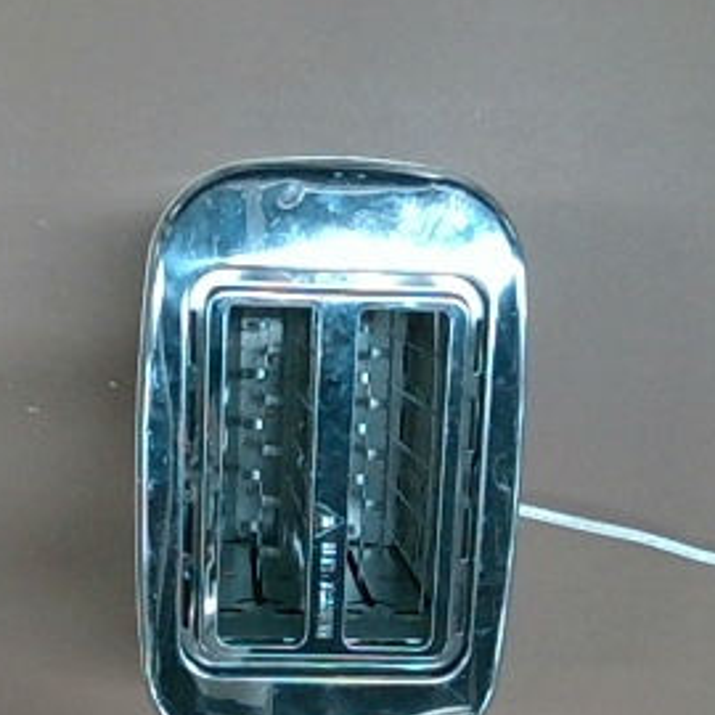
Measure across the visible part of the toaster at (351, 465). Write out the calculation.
True span ~ 15.6 cm
Edge pixels: (137, 458), (521, 472)
Span in the image = sqrt((521 - 137)**2 + (472 - 458)**2) = 384 px
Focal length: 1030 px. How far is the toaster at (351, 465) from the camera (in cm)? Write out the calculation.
Distance = focal length * true span / span in the image = 1030 * 15.6 / 384 = 41.8 cm
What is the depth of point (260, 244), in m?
0.395
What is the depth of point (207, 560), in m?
0.418
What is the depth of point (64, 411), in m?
0.580
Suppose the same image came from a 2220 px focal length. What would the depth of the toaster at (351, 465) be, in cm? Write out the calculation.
Distance = focal length * true span / span in the image = 2220 * 15.6 / 384 = 90.2 cm
